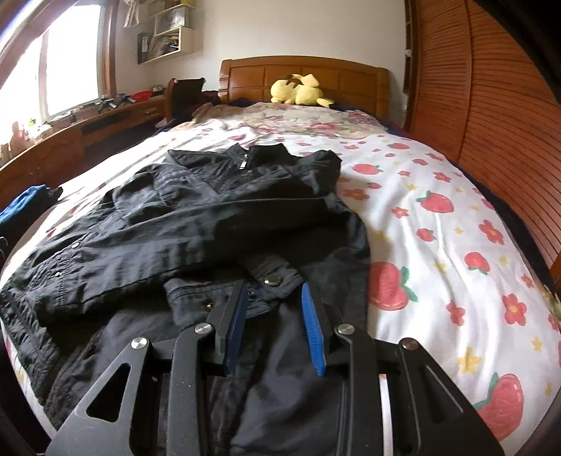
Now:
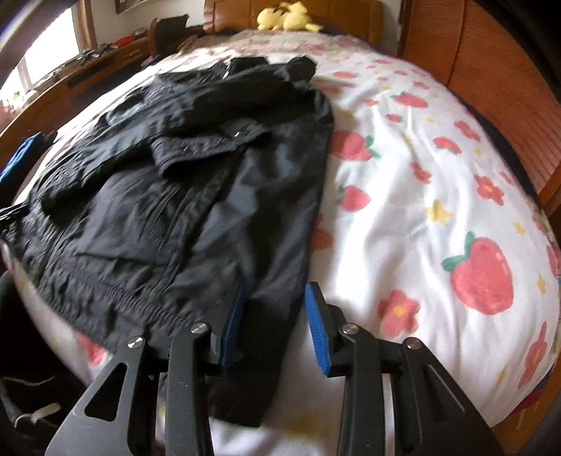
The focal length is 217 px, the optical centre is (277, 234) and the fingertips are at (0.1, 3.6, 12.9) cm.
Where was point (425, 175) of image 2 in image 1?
[458, 314]
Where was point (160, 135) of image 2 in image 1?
[175, 273]
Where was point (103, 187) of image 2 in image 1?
[111, 324]
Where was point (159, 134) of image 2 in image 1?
[174, 272]
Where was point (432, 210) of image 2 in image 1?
[464, 361]
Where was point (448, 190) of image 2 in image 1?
[479, 328]
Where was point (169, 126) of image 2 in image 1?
[185, 260]
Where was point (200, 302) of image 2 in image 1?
out of view
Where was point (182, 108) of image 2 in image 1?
[200, 235]
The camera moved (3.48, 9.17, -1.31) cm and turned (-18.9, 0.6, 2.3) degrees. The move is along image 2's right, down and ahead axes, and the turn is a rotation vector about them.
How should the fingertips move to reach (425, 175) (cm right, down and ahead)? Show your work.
Match in image 1: (458, 314)
Lens distortion: too large to triangulate
Depth ~ 19.9 cm
Right of the camera ~ 17.0 cm
Down from the camera ~ -6.8 cm
Offset = (right, down, depth) - fingertips = (17.0, -6.8, 19.9) - (0.1, 3.6, 12.9) = (16.9, -10.4, 7.0) cm
Would closing now pinch that exact spot? no
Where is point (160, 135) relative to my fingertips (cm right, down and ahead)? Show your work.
Match in image 1: (175, 273)
Lens distortion: too large to triangulate
Depth ~ 20.3 cm
Right of the camera ~ -13.3 cm
Down from the camera ~ -11.4 cm
Offset = (right, down, depth) - fingertips = (-13.3, -11.4, 20.3) - (0.1, 3.6, 12.9) = (-13.4, -15.0, 7.4) cm
Would closing now pinch that exact spot? no
